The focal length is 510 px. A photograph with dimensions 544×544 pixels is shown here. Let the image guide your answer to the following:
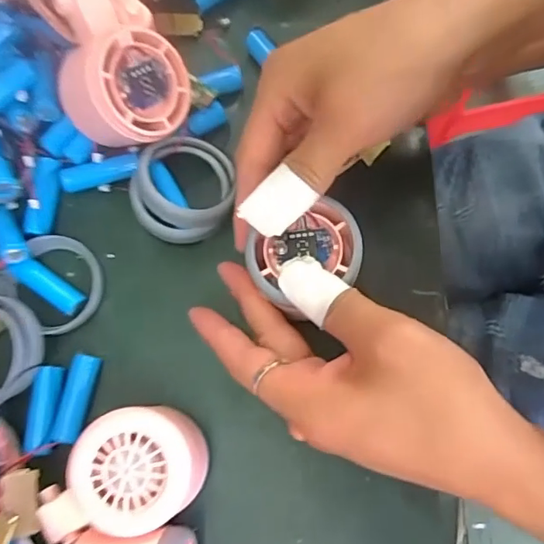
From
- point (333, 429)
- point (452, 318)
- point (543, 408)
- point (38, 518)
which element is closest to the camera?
point (333, 429)

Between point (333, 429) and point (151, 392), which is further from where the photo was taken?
point (151, 392)

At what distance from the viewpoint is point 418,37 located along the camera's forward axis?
0.737 feet

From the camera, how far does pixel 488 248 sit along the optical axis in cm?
42.1

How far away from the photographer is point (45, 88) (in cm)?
32.5

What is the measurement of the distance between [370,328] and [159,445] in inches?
4.52

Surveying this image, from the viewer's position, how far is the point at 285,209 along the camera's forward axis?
0.251 m

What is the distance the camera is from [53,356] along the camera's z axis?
0.297 meters

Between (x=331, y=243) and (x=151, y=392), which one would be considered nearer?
(x=331, y=243)

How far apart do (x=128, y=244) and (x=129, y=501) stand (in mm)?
155

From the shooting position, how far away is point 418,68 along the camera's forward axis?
22.3 centimetres

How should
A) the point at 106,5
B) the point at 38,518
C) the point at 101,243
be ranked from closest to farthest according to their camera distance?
1. the point at 38,518
2. the point at 106,5
3. the point at 101,243

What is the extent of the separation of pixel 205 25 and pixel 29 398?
261 mm

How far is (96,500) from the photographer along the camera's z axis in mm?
232

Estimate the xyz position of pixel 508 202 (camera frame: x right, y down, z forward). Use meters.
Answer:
(0.191, -0.054, 0.412)

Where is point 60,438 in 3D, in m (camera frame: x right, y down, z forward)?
(-0.116, 0.093, 0.277)

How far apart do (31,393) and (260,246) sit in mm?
159

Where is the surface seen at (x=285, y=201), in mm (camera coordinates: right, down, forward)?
(7, -33, 251)

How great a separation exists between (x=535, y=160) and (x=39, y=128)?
36.1cm

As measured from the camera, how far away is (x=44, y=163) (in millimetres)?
324

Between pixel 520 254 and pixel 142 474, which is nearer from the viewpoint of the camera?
pixel 142 474

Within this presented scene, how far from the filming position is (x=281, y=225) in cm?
25.1

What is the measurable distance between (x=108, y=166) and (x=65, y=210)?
41mm
